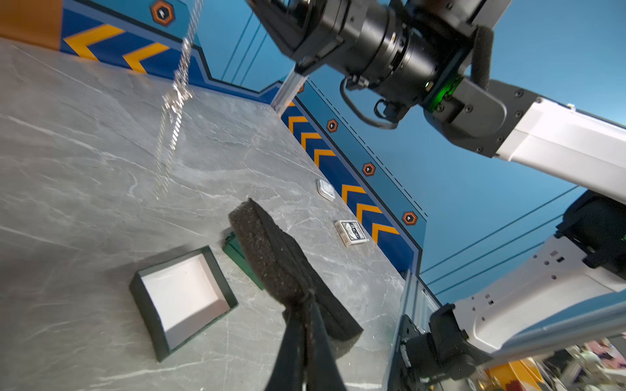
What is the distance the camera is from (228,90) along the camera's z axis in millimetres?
678

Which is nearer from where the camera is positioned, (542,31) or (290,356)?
(290,356)

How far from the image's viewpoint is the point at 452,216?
65.3 cm

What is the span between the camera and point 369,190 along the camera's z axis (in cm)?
75.6

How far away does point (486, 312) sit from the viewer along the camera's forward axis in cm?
33.3

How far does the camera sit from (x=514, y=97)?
0.189 meters

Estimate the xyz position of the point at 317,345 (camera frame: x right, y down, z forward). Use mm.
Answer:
(4, 46, 70)

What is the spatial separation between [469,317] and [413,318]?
238 millimetres

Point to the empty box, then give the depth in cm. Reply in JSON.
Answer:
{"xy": [182, 294], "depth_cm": 26.2}

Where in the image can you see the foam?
(270, 251)

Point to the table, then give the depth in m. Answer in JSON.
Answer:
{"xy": [84, 152], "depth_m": 0.286}

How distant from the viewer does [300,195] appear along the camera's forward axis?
0.568 metres

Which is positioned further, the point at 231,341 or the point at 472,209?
the point at 472,209

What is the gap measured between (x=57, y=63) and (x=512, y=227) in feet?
3.325

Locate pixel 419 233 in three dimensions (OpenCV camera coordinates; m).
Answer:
(0.360, 0.125, 0.701)

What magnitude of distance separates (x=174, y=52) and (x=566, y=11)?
890 mm

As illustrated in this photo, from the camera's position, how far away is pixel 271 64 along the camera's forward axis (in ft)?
2.347

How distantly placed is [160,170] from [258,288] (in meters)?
0.230

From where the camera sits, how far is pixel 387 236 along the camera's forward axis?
74.8cm

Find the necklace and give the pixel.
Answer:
(174,98)
